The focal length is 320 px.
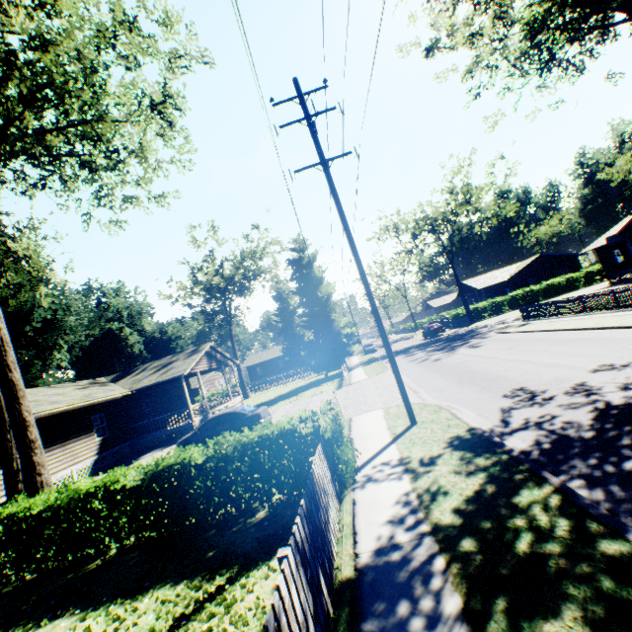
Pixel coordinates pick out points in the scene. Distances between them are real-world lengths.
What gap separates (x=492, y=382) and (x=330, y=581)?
973 centimetres

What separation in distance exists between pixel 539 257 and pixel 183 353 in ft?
176

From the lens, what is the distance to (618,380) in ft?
26.4

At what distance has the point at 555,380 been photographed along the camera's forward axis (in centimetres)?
957

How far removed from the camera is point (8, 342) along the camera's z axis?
1042cm

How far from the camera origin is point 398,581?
12.7 feet

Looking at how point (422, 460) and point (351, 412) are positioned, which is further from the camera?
point (351, 412)

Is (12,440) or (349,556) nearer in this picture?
(349,556)

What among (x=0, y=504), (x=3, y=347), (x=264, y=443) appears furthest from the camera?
(x=0, y=504)

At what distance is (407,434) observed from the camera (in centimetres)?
884

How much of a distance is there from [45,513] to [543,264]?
61.2m

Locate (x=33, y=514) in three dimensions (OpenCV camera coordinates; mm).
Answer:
(-6627, 4661, 7402)

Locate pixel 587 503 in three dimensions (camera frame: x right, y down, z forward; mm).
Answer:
(3555, 2454, 4145)

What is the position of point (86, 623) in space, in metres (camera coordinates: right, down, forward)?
(-3.78, 5.06, 5.20)

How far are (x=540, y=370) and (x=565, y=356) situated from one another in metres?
1.70

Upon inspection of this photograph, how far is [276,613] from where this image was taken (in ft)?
8.21

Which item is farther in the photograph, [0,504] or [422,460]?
[0,504]

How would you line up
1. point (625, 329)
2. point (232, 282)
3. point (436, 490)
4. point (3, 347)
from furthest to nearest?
point (232, 282) > point (625, 329) > point (3, 347) > point (436, 490)

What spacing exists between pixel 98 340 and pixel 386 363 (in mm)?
47443

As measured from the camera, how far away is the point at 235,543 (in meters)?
6.19

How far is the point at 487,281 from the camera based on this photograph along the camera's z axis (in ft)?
169

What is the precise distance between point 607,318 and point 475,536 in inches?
690

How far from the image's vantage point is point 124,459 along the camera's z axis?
2208 cm
